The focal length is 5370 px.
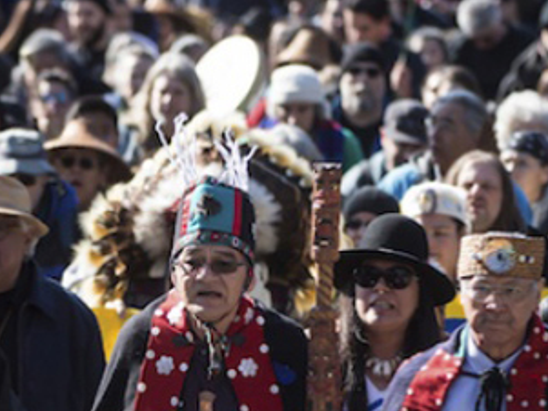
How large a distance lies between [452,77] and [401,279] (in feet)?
34.7

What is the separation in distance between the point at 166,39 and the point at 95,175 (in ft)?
30.8

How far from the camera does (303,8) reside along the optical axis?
119 feet

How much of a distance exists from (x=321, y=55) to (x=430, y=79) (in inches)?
76.1

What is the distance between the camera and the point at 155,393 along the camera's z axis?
13.9 m

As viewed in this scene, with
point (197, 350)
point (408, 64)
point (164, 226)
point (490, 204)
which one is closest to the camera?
point (197, 350)

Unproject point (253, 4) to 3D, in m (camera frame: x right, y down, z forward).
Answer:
(-0.13, -1.31, 34.93)

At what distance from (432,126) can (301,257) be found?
687 cm

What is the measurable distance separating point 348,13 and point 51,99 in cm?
472

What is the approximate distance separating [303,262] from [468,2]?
50.8 feet

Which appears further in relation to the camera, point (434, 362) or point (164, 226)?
point (164, 226)

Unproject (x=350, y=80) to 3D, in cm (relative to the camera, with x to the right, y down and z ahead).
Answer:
(38, -63, 2699)

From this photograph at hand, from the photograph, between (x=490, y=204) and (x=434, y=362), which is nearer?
(x=434, y=362)

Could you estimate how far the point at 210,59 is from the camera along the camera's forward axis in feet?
84.4

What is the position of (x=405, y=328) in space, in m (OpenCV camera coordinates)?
(0.37, 0.35, 15.26)

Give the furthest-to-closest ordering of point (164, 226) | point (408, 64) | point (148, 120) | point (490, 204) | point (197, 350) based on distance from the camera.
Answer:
1. point (408, 64)
2. point (148, 120)
3. point (490, 204)
4. point (164, 226)
5. point (197, 350)

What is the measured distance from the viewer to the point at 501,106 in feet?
81.9

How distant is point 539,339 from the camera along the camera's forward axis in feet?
45.5

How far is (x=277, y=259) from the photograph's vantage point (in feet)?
53.9

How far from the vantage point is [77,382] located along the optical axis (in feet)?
54.8

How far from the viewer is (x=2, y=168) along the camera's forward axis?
67.1 ft

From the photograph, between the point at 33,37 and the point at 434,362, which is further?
the point at 33,37

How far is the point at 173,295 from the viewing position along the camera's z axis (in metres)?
14.2
